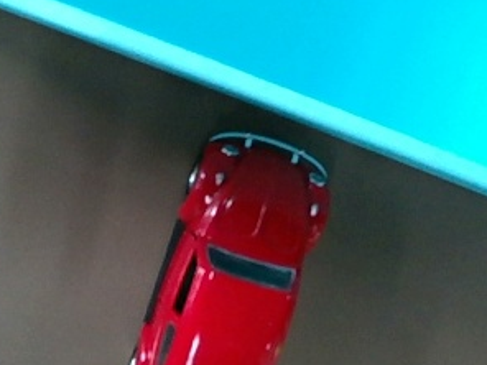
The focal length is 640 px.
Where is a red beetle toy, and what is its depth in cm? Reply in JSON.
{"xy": [254, 212], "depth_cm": 21.1}
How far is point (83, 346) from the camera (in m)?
0.23
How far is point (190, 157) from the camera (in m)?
0.23
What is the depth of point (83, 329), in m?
0.23
